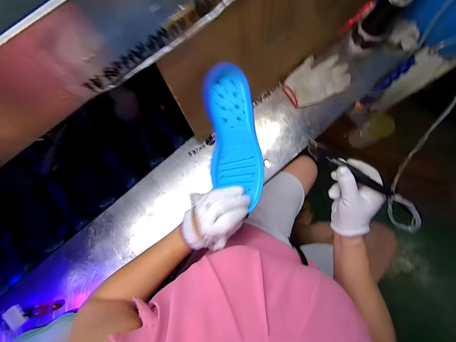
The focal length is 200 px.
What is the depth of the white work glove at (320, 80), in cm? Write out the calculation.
Edges: (285, 94), (347, 62)
True size ≈ 20.3 cm
Size in pixels = √((347 − 285)² + (94 − 62)²) = 70 px
Distance from the camera = focal length × true size ÷ size in pixels = 200 × 20.3 ÷ 70 = 58.0 cm
